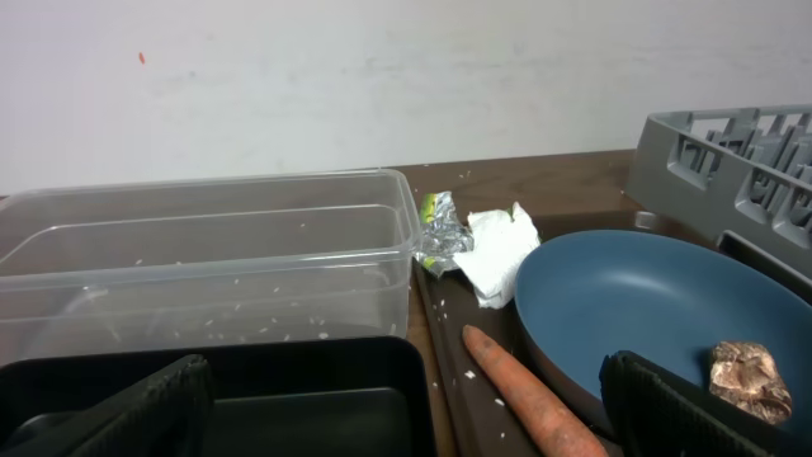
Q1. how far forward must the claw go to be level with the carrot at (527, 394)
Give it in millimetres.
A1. 109mm.

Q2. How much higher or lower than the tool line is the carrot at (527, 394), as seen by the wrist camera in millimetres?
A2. 127mm down.

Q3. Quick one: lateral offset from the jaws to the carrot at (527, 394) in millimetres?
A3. 72mm right.

